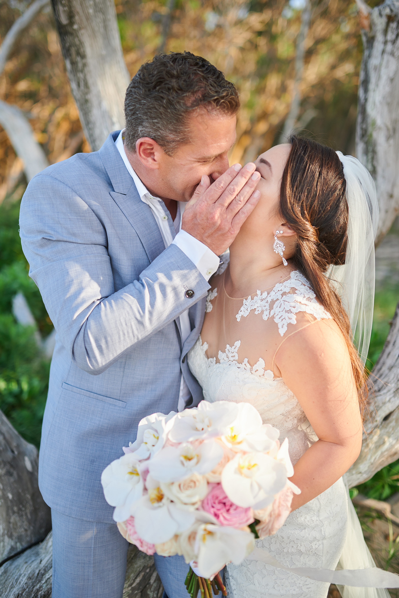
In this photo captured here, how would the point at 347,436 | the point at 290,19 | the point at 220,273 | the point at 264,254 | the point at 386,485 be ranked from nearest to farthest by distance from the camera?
the point at 347,436, the point at 264,254, the point at 220,273, the point at 386,485, the point at 290,19

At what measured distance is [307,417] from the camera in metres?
1.60

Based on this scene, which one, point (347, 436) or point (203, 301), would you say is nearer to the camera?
point (347, 436)

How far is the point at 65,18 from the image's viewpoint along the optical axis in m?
2.35

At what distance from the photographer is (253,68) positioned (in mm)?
9562

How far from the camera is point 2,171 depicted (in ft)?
35.0

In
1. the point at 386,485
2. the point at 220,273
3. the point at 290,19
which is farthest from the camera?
the point at 290,19

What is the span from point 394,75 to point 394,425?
2068 millimetres

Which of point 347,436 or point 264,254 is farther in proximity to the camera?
point 264,254

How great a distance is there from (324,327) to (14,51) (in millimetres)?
9494

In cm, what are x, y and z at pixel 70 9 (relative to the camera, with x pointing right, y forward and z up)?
(-75, 232, 168)

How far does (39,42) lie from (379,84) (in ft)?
27.8

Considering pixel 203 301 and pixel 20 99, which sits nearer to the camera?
pixel 203 301

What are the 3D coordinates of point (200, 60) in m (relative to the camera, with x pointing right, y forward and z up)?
(0.01, 1.65, 0.98)

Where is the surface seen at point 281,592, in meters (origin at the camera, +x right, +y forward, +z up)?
(0.35, 1.72, -1.27)

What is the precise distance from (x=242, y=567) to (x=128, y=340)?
3.80 ft

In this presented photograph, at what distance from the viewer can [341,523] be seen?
71.9 inches

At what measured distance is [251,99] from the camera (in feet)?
32.2

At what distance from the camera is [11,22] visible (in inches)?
286

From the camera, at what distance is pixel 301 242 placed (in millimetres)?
1751

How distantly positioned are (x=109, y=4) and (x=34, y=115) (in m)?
3.25

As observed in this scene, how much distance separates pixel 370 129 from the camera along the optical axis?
258cm

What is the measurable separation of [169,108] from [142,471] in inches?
54.0
